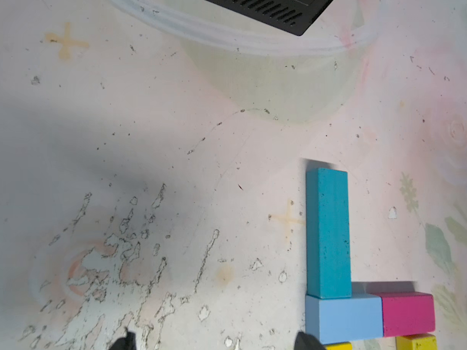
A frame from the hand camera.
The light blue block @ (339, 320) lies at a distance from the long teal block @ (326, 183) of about 4 inches.
